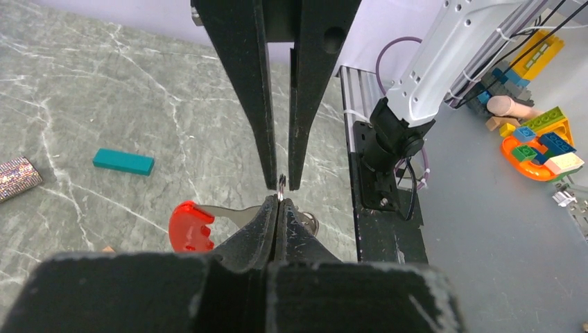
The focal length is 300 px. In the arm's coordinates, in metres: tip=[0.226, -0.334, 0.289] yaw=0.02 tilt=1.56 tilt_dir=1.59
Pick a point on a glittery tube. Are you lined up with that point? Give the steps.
Glittery tube: at (21, 178)
Spot straight below the gripper: (237, 320)
Gap right in the picture ≈ -0.283 m
Gap up in the picture ≈ 0.134 m
Picture right, in the arm's axes = (cos(yaw), sin(yaw)) = (cos(0.02), sin(0.02)) = (1.000, 0.020)
Picture up, in the arm's axes = (-sin(yaw), cos(yaw)) = (-0.020, 1.000)
Move = gap right × picture right + gap up × picture up = -0.283 × (1.000, 0.020) + 0.134 × (-0.020, 1.000) = (-0.286, 0.128) m
Goal = tip + move = (0.226, -0.334) + (-0.286, 0.128) = (-0.060, -0.206) m
Distance to move = √((-0.286)² + 0.128²) = 0.313 m
Lined up (within 0.02 m)? 0.313 ≥ 0.02, so no
